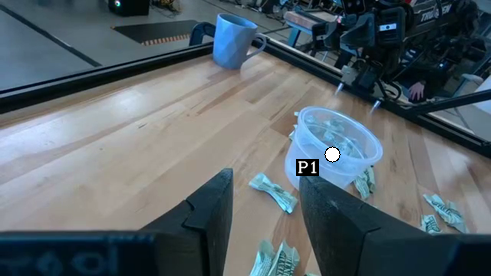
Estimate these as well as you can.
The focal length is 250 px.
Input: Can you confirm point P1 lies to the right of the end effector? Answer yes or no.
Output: Yes.
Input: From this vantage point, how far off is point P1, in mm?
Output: 285 millimeters.
